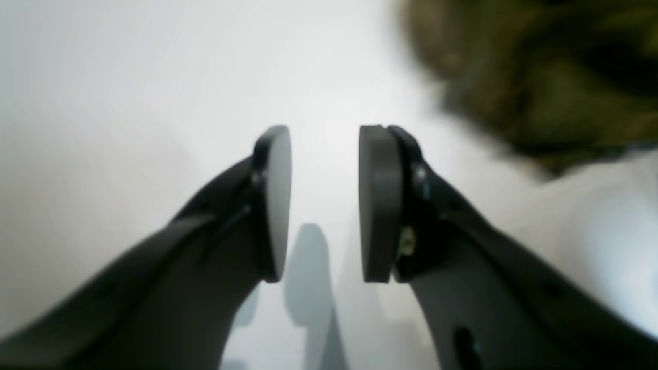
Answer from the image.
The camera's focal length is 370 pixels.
distance camera to the surface at (389, 86) = 20.4 centimetres
the surface at (128, 122)–the surface at (127, 157) distance = 1.9 centimetres
the surface at (389, 86) / the surface at (326, 171) distance = 6.1 centimetres
